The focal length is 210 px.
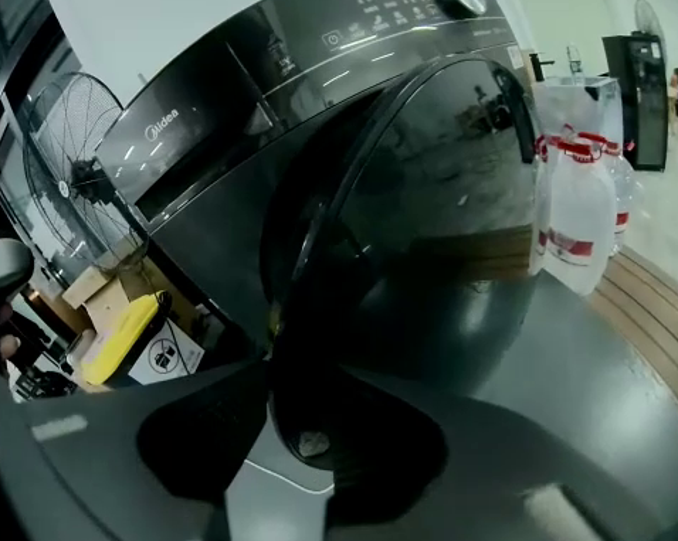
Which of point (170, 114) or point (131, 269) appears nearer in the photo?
point (170, 114)

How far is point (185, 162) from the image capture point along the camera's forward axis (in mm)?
165

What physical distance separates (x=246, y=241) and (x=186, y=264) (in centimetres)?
9.0

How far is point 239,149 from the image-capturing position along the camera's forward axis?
17.3 cm

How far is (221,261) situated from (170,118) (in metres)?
0.168

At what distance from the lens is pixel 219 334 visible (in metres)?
1.114

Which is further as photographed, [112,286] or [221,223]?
[112,286]

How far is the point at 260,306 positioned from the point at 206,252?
10.2 centimetres

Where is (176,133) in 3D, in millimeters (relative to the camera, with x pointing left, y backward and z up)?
(153, -148, 136)

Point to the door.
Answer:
[438,217]

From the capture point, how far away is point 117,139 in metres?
0.129

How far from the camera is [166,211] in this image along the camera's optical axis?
186mm

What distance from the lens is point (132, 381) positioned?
0.410 m

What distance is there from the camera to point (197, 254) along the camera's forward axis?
22.0 cm

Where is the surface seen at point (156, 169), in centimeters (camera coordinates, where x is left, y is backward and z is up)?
(18.6, -16.0, 10.7)

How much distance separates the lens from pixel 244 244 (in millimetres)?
224

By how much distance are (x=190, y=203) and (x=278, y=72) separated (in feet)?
0.521

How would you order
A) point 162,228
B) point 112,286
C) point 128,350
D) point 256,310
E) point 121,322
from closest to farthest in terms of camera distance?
point 162,228
point 256,310
point 128,350
point 121,322
point 112,286
